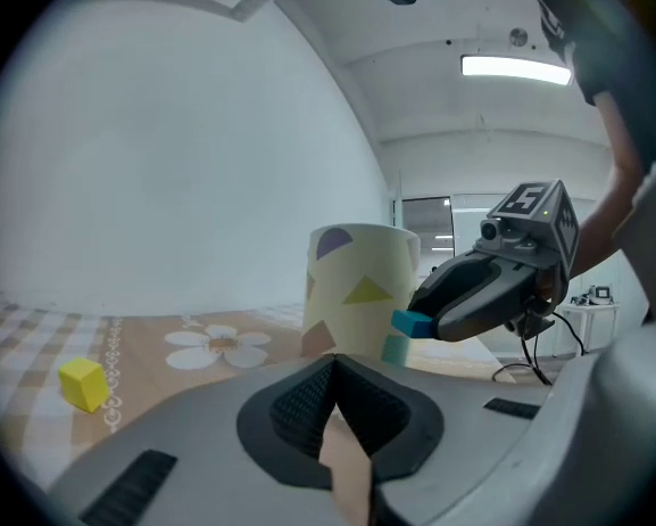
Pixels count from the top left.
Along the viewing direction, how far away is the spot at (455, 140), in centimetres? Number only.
204.6

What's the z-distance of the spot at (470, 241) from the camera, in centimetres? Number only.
203.3

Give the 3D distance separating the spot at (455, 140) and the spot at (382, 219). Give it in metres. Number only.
2.012

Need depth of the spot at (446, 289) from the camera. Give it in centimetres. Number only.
16.2

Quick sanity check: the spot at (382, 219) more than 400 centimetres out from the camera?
nope

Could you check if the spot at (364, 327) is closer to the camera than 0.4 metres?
yep

